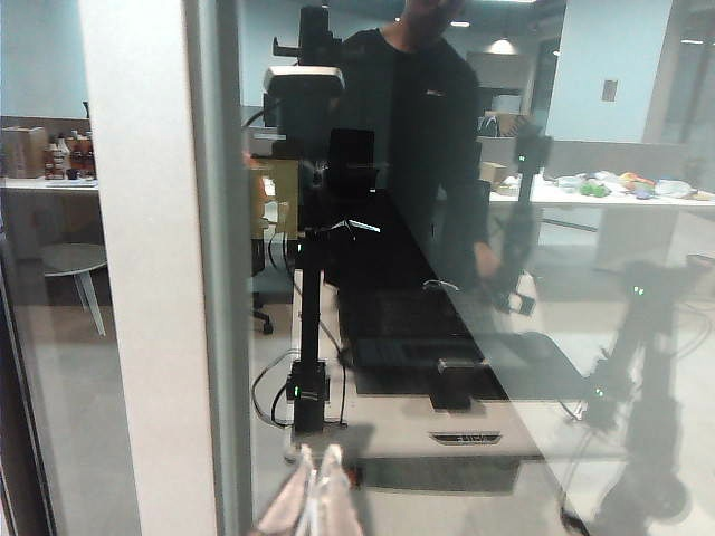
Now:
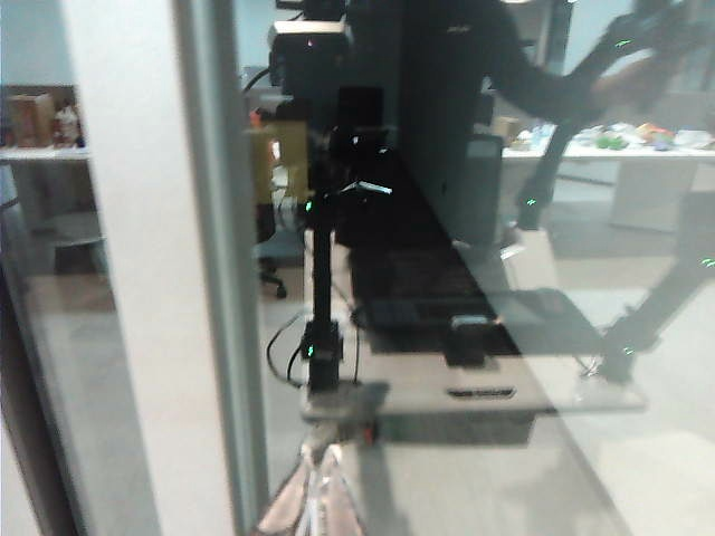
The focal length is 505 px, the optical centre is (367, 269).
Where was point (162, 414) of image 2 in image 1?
[150, 446]
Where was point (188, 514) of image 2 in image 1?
out of view
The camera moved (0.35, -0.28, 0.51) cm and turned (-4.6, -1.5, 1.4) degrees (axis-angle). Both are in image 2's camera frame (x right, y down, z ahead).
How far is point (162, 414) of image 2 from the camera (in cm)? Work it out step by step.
Same point in image 1: (150, 446)
Lens distortion: small
With the camera's turn undone = (150, 446) rotated by (4.6, 1.5, -1.4) degrees = (174, 405)
Disparity in x = 174 - 162 = 12 px
Pixels from centre = 174 - 367 = -193 px
Depth = (focal length * move right - pixels from centre * move ahead) / disparity = (505 * 0.35 - (-193) * 0.51) / 12 = (176.75 - (-98.43)) / 12 = 275.18 / 12 = 22.9 cm
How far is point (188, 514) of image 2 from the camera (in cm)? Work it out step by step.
Same point in image 1: out of view, so can't triangulate
Depth ~ 24.9 cm
